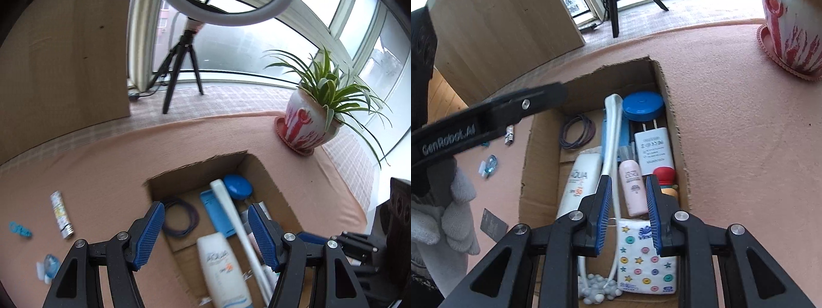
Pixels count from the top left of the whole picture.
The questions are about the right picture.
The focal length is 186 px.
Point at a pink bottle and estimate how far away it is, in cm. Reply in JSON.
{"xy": [633, 187], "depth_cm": 16.7}
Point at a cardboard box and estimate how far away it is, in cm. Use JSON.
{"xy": [666, 92], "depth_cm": 17.6}
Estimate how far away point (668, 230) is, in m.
0.072
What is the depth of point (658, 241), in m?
0.068
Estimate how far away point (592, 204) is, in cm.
8.8
